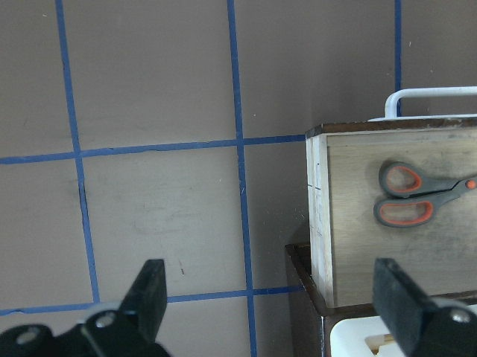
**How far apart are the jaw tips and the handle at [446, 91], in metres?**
approx. 0.322 metres

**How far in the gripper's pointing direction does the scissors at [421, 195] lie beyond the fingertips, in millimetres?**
approx. 254 millimetres

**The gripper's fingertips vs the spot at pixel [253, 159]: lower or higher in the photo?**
lower

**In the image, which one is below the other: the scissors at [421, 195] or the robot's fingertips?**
the robot's fingertips

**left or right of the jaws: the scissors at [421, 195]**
right

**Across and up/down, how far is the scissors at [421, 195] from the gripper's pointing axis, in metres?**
right: 0.192 metres / down: 0.034 metres

